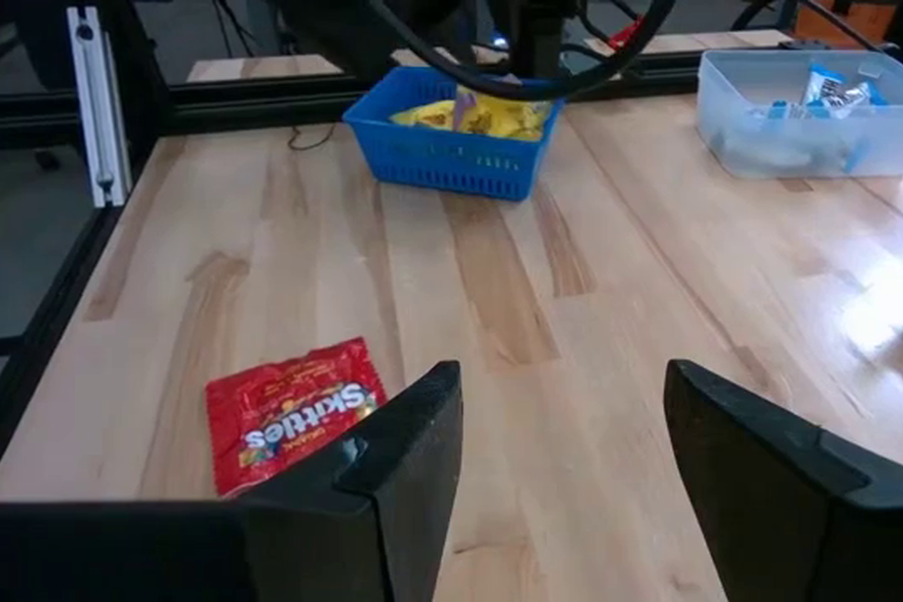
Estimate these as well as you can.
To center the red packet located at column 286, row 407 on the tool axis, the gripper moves 13.1 centimeters to the left and 9.0 centimeters down.
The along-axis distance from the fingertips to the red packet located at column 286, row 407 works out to 13.8 centimeters.
